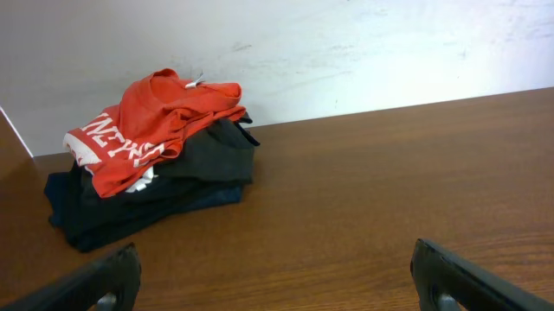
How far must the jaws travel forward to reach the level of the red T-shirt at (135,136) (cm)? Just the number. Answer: 28.4
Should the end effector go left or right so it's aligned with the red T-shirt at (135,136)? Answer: left
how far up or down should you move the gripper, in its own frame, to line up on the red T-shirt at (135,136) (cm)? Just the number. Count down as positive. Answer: 7.2
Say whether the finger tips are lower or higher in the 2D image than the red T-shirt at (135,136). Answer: lower
